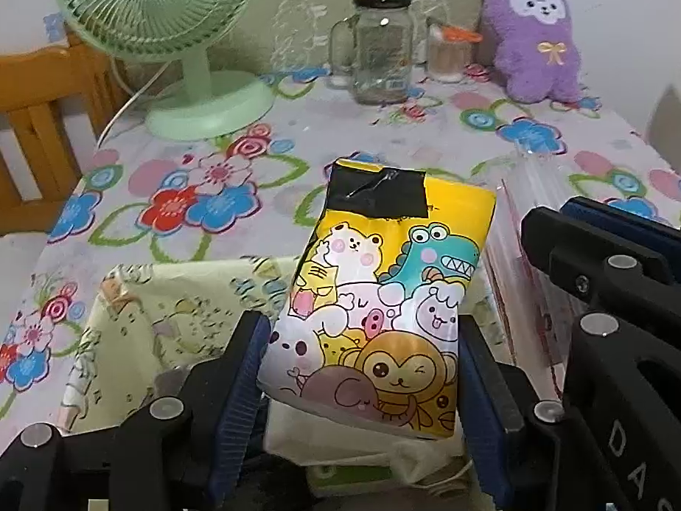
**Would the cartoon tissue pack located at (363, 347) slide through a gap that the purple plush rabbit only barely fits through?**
Yes.

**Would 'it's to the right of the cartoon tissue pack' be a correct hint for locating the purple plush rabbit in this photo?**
Yes.

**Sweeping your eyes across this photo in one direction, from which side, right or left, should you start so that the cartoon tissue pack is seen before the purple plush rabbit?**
Left.

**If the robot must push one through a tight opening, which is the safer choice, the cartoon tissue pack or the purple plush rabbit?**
The cartoon tissue pack.

